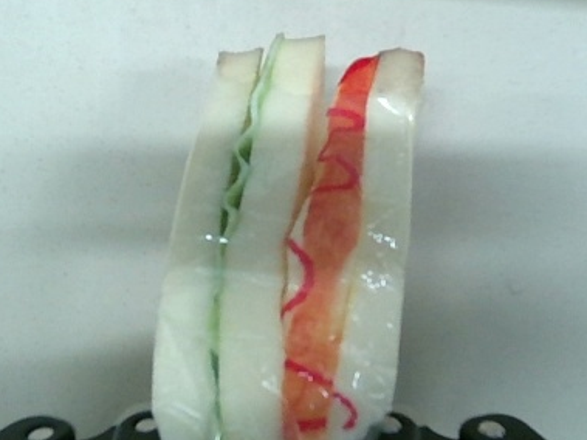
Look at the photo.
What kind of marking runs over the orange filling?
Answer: Wavy red squiggles
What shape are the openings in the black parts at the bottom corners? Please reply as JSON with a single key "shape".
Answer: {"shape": "round"}
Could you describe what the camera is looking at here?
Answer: A wrapped sandwich stands upright in front of a plain, pale background, with its layers of bread and filling showing. Green and orange-red fillings peek out between the pale slices. Black parts with round holes are visible at the bottom edge of the photo.
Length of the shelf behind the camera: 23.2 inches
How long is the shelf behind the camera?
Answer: 23.2 inches
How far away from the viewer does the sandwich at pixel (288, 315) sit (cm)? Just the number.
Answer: 11.0
